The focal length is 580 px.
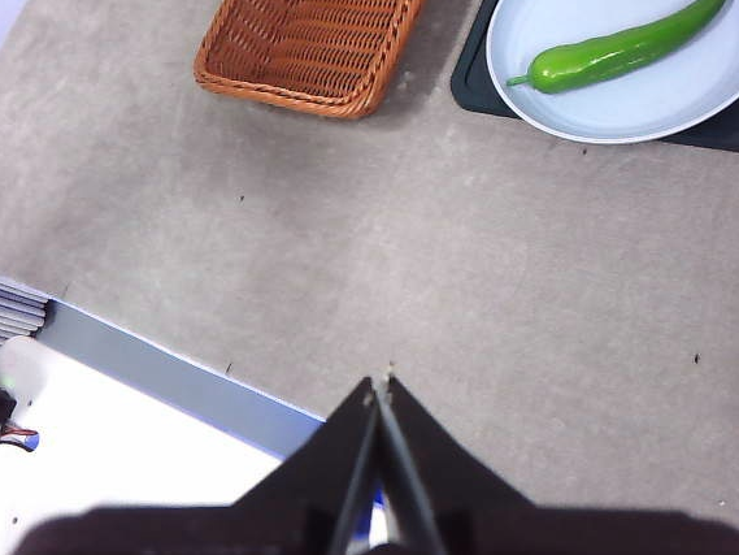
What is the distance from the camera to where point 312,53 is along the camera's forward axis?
21.53 inches

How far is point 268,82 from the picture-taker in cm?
55.9

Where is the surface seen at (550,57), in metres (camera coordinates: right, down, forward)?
(0.130, -0.158, 0.421)

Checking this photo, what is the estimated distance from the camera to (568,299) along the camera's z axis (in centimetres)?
40.2

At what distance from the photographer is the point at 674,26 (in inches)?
15.79

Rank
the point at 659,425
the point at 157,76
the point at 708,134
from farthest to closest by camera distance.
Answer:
the point at 157,76
the point at 708,134
the point at 659,425

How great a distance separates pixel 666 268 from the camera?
38.4cm

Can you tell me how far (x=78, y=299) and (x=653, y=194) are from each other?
0.520 m

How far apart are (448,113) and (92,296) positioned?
380 mm

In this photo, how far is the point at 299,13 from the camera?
22.40 inches

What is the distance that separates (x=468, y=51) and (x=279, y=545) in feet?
1.616

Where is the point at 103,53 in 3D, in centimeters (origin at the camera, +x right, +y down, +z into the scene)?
(-30.9, -26.0, 68.9)

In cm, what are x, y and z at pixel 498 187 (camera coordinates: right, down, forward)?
(9.9, -6.9, 44.8)

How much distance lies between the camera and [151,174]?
1.959 ft

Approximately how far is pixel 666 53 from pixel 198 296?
1.384 feet

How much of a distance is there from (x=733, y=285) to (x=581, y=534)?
37.4cm

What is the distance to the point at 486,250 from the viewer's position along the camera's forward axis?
0.436 meters

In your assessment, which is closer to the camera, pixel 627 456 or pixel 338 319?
pixel 627 456

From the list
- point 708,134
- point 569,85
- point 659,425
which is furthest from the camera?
point 569,85

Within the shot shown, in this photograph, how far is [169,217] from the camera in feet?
1.872

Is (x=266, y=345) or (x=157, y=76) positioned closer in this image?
(x=266, y=345)

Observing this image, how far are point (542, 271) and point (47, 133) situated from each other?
0.584 meters

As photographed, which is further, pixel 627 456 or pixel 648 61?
pixel 648 61
